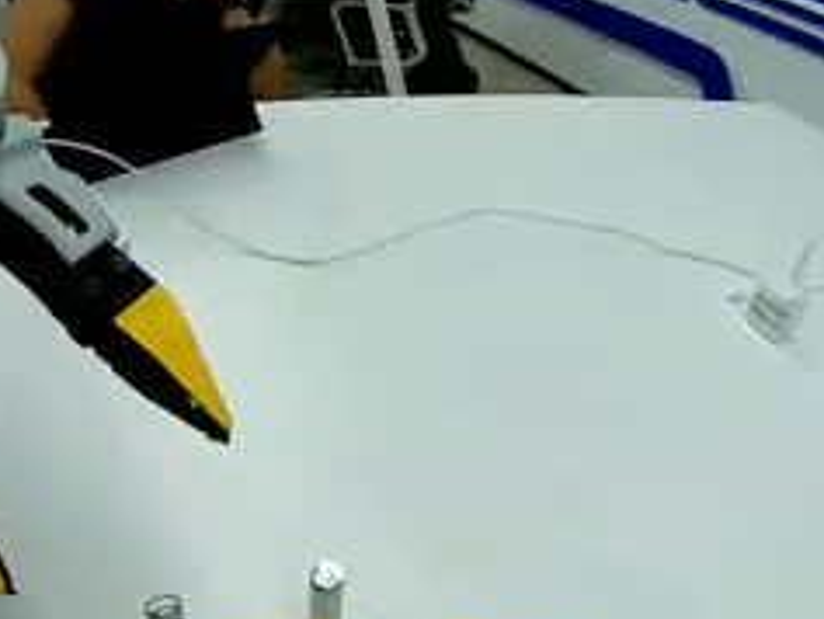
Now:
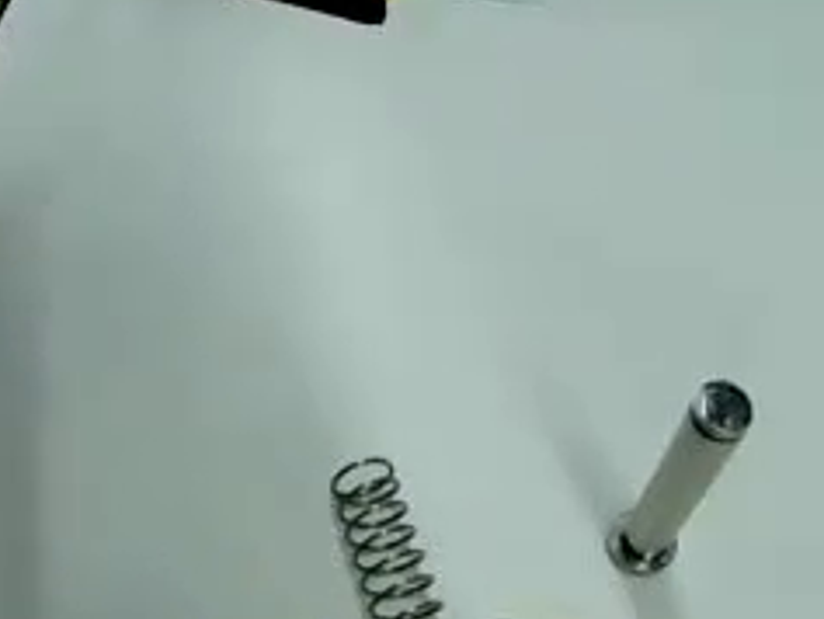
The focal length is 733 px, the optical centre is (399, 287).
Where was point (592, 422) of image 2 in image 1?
[307, 583]
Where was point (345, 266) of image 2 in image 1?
[169, 480]
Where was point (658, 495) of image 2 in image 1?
out of view
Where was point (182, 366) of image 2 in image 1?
[67, 538]
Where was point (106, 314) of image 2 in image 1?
[20, 501]
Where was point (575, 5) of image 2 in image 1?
[368, 271]
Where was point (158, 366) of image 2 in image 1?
[53, 537]
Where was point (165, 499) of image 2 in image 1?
[56, 613]
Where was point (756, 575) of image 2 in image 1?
out of view
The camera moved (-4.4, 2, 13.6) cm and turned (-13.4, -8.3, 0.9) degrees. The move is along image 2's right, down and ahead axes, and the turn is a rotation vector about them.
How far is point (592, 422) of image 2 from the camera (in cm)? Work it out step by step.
Same point in image 1: (307, 583)
Lens distortion: too large to triangulate
Depth ≈ 18.4 cm
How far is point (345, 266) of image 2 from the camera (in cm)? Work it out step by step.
Same point in image 1: (169, 480)
Lens distortion: too large to triangulate
Depth ≈ 22.5 cm
